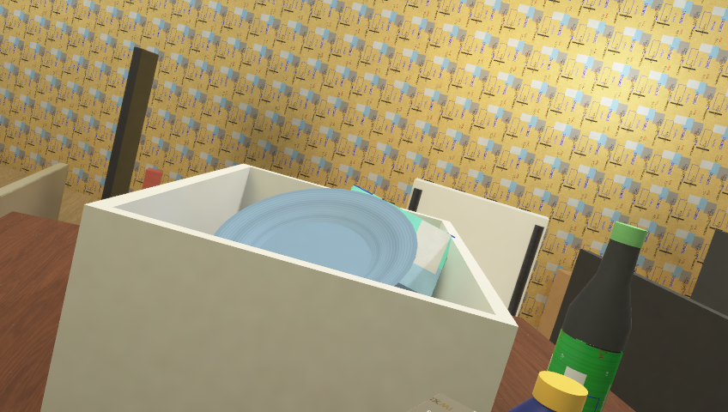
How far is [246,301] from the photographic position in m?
0.35

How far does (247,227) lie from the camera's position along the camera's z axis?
492 millimetres

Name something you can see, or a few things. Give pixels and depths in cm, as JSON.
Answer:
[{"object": "bottle", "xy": [600, 319], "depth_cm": 55.5}]

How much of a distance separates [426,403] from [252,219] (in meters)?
0.32

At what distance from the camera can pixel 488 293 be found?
404 mm

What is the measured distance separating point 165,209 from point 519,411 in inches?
11.33

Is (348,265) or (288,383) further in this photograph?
(348,265)

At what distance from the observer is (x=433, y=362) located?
346 mm

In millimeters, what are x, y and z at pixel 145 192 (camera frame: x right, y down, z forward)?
(-153, -9, 416)

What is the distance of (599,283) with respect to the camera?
22.35 inches

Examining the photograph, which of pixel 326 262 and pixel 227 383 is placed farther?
pixel 326 262

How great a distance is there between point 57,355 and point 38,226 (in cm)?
53.5

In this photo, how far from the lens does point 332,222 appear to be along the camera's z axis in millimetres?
506

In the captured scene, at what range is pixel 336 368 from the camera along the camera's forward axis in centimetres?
34.9

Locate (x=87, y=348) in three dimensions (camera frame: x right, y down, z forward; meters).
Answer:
(-0.165, 0.085, 0.354)

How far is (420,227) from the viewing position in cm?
59.7

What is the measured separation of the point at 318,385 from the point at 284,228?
17.9 centimetres

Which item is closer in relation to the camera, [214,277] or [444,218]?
[214,277]
